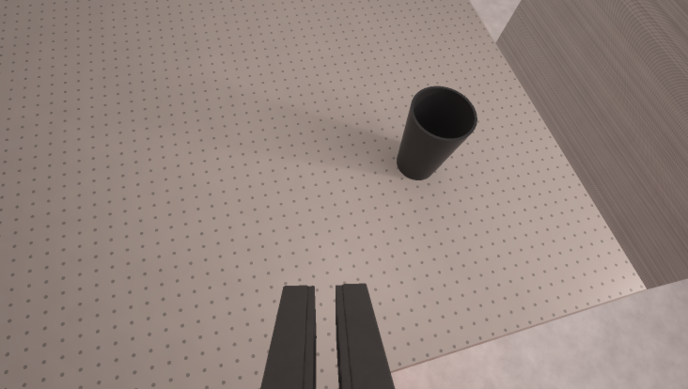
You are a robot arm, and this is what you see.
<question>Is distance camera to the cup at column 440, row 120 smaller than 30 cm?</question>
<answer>No.</answer>
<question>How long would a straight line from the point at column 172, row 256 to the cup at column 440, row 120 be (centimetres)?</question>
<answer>Approx. 34 cm.</answer>
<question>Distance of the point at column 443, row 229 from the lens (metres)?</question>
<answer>Approx. 0.46 m.</answer>
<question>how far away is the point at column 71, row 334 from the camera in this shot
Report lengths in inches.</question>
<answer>Approx. 14 in.</answer>
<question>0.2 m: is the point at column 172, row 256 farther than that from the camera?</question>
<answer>Yes.</answer>
